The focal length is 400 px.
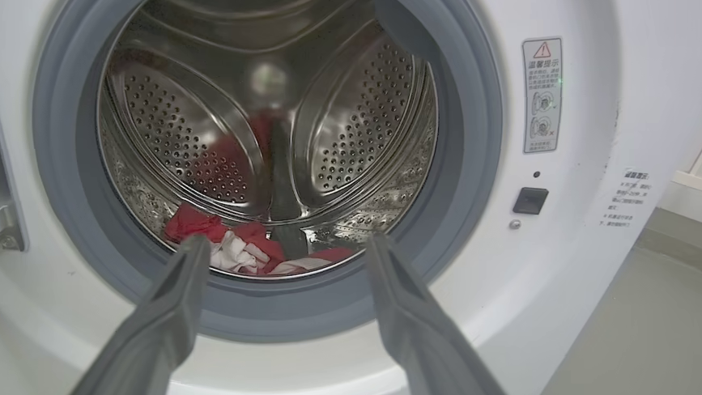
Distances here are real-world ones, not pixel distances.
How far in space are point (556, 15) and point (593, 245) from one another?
0.606ft

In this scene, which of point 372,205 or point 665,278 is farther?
point 665,278

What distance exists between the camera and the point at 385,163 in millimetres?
741

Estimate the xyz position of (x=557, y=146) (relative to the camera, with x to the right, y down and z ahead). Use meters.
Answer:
(0.155, -0.038, 0.327)

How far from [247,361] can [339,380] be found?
3.88 inches

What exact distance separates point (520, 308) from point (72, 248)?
1.276 feet

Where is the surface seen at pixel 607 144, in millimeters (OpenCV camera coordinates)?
(183, -38, 313)

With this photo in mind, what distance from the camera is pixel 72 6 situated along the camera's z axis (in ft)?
0.738

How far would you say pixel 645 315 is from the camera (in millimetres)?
1094

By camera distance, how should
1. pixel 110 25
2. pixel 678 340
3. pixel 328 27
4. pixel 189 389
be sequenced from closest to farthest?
1. pixel 110 25
2. pixel 189 389
3. pixel 328 27
4. pixel 678 340

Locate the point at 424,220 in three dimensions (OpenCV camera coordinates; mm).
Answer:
(65, 21, 372)

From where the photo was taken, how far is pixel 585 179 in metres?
0.331

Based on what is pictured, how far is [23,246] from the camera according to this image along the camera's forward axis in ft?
0.927

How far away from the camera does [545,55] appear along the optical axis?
292 mm

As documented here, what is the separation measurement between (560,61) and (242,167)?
52.2 cm

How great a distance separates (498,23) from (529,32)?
0.076 feet

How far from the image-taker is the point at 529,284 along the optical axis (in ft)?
1.211

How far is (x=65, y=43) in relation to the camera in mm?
233

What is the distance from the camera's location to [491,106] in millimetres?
301

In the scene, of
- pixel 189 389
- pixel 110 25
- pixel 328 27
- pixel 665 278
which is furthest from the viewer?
pixel 665 278

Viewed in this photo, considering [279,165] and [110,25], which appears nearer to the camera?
[110,25]

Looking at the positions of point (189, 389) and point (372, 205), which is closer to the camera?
point (189, 389)

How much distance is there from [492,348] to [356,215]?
0.364m
